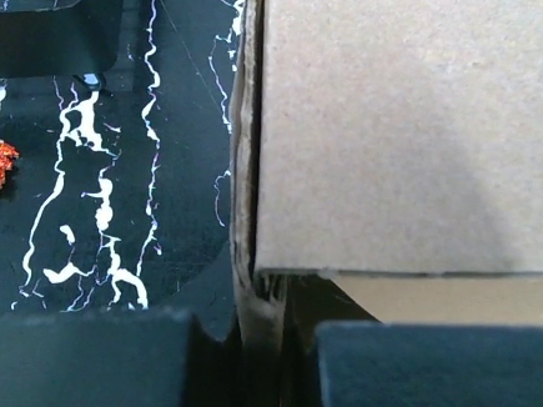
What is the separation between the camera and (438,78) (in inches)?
2.66

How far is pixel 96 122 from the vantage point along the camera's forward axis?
10.66 inches

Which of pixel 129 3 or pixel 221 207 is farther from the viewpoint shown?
pixel 129 3

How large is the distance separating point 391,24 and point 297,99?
21mm

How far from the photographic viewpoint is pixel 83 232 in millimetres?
247

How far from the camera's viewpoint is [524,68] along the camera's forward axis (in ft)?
0.225

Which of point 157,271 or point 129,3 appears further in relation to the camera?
point 129,3

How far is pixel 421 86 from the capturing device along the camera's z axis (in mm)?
67

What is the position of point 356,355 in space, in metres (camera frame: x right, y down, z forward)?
(0.005, 0.009, 0.031)

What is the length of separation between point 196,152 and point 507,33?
206 mm

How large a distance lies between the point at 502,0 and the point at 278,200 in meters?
0.051

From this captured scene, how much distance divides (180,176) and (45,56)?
3.58 inches

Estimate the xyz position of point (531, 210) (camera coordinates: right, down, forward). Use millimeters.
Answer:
(31, 1, 57)

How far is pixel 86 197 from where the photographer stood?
25.4cm

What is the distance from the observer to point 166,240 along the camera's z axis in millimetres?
246

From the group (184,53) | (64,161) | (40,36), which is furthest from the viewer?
(184,53)

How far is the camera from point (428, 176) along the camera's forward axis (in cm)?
6.0

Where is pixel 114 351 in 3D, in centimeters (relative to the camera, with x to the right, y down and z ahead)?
(-1.0, 0.9, 3.2)

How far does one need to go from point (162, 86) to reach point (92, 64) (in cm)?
4.1

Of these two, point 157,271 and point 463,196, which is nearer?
point 463,196

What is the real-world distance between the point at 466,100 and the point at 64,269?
0.222 m

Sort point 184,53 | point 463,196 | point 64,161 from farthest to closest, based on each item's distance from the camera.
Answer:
point 184,53 → point 64,161 → point 463,196

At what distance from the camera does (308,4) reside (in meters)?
0.075
